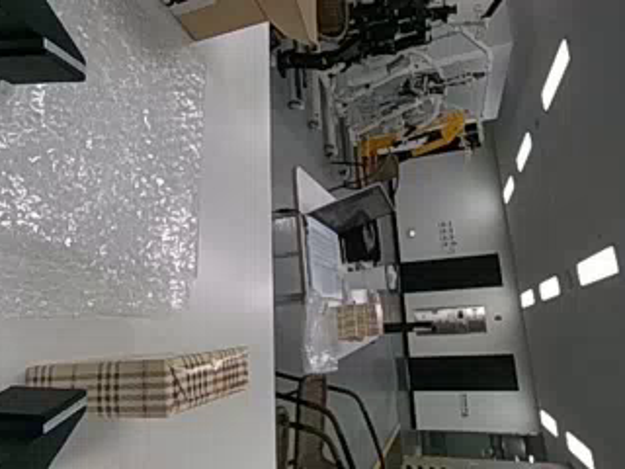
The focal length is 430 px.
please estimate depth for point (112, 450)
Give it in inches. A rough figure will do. 13 in
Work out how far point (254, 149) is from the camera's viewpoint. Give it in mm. 681 mm
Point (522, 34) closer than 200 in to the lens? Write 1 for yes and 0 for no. 0
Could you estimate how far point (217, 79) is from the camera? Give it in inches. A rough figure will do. 23 in
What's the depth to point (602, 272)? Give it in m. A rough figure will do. 4.74 m
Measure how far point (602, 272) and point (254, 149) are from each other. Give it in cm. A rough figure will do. 521 cm
